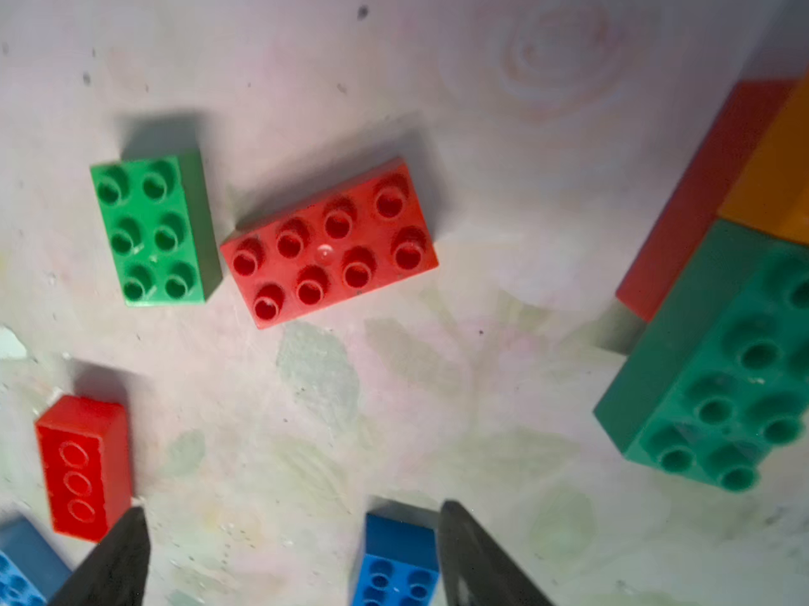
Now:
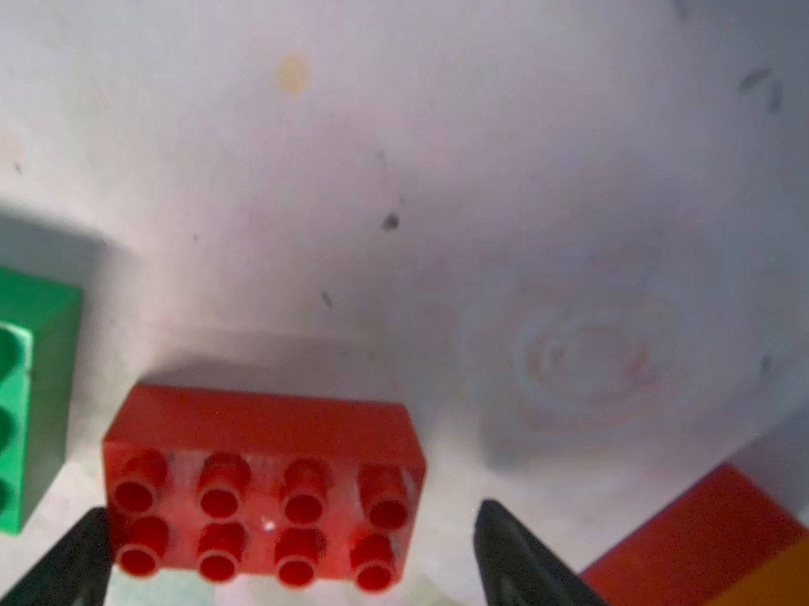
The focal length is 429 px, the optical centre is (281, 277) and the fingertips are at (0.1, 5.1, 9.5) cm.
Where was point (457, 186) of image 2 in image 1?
out of view
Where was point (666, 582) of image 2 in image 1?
[705, 202]
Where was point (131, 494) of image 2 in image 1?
[243, 263]
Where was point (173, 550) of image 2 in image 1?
[285, 299]
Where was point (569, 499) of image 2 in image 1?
[597, 175]
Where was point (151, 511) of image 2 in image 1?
[258, 272]
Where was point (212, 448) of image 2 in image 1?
[279, 219]
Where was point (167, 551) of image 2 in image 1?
[282, 301]
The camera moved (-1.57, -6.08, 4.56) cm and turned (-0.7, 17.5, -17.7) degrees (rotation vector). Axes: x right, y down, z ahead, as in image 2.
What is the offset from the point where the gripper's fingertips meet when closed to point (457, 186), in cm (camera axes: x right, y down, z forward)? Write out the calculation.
Match in image 1: out of view, so can't triangulate
Depth by eye ≈ 8.5 cm
Right of the camera = (x - centre x) × depth / focal length = (457 - 281) × 8.5 / 429 = 3.5 cm
Down from the camera = (y - centre y) × depth / focal length = (186 - 277) × 8.5 / 429 = -1.8 cm
Offset = (right, down, depth) - fingertips = (3.5, -1.8, 8.5) - (0.1, 5.1, 9.5) = (3.4, -6.9, -1.0) cm
Between the fingers? no
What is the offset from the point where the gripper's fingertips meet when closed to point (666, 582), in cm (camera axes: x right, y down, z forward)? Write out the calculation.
Match in image 1: (705, 202)
Lens distortion: small, but non-square pixels can throw off triangulation
Depth by eye ≈ 10.6 cm
Right of the camera ≈ 9.5 cm
Down from the camera ≈ 7.1 cm
Offset = (right, down, depth) - fingertips = (9.5, 7.1, 10.6) - (0.1, 5.1, 9.5) = (9.4, 2.0, 1.1) cm
Between the fingers? no
